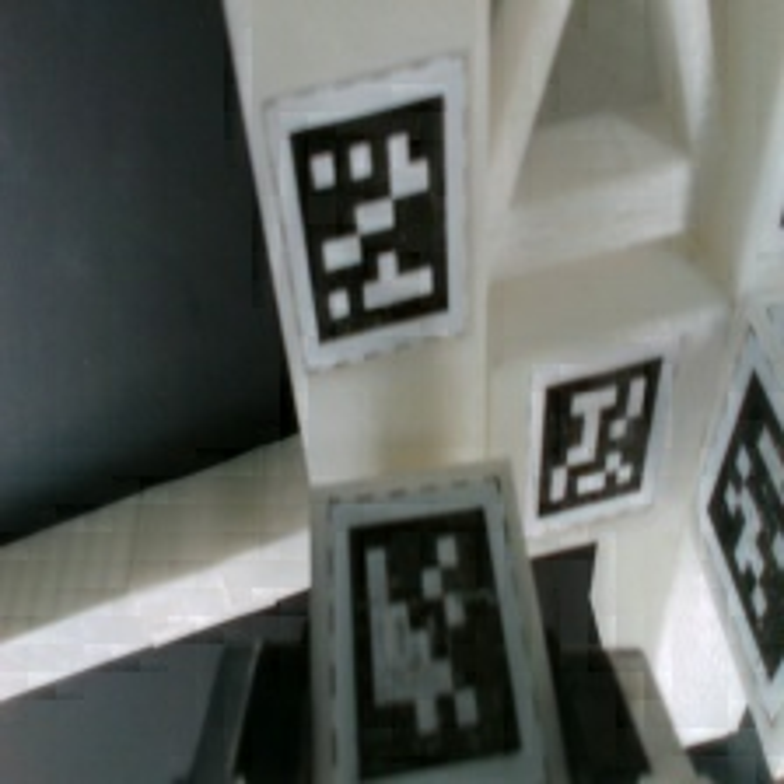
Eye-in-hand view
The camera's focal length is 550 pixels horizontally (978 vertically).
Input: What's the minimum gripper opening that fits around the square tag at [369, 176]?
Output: Maybe 2.6 centimetres.
